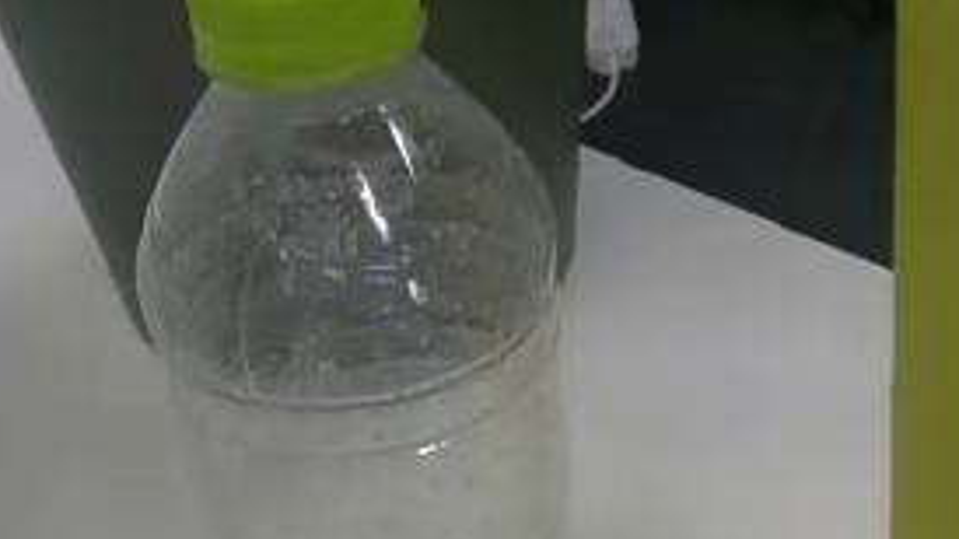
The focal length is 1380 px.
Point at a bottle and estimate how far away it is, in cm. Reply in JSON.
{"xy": [351, 309], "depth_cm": 18.8}
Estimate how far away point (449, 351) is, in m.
0.195
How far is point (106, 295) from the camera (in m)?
0.473
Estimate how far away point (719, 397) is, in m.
0.407
